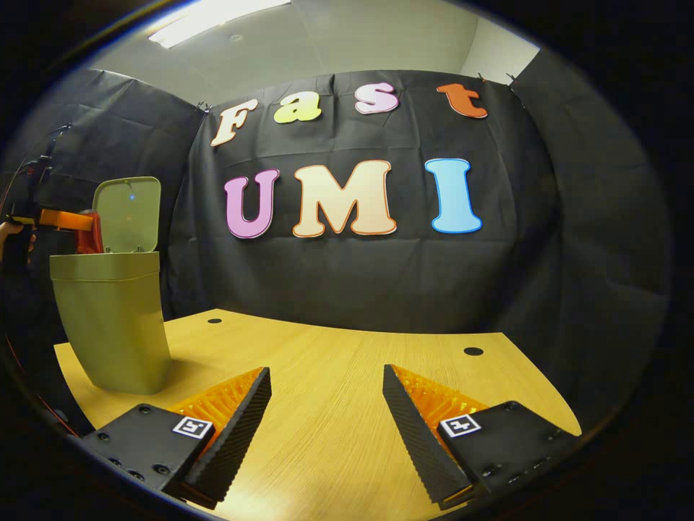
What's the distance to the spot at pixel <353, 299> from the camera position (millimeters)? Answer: 747 mm.
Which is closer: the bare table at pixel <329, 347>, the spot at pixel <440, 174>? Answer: The bare table at pixel <329, 347>.
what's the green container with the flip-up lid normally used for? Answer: it's normally used for holding trash.
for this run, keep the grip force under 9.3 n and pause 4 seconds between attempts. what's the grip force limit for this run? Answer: the grip force should stay under 9.3 n.
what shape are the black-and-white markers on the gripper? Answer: roughly square
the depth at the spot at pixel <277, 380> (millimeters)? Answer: 372 mm.
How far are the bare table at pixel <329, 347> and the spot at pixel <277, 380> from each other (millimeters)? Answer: 200 mm.
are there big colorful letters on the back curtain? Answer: yes, there are
